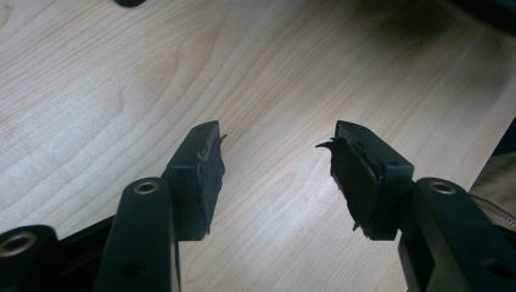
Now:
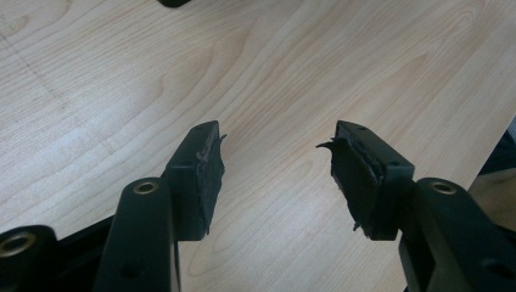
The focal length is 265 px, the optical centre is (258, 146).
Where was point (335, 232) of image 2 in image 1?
[322, 250]
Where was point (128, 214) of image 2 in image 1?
on the gripper
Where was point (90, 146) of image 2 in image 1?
[45, 175]
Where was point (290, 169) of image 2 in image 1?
[270, 184]
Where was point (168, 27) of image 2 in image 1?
[126, 30]
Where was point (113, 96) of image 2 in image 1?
[68, 116]
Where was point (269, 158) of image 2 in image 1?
[246, 173]
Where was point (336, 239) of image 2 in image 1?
[323, 256]
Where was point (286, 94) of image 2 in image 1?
[264, 98]
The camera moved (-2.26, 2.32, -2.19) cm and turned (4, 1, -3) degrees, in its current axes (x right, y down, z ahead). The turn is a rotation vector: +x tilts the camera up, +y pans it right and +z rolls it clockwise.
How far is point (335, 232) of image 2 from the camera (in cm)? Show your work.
In image 1: (322, 250)
Lens distortion: small
Without the rotation = (322, 250) rotated by (-4, -1, 3) degrees = (313, 275)
Disparity in y = 275 - 232 = 43 px
Pixels from centre = 275 - 146 = 129 px
Depth = (focal length * move down - pixels from centre * move ahead) / disparity = (265 * 2.32 - 129 * (-2.19)) / 43 = (614.8 - (-282.51)) / 43 = 897.31 / 43 = 20.9 cm
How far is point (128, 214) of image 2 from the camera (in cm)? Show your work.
In image 1: it moves with the camera, so can't triangulate
Depth ~ 6.5 cm
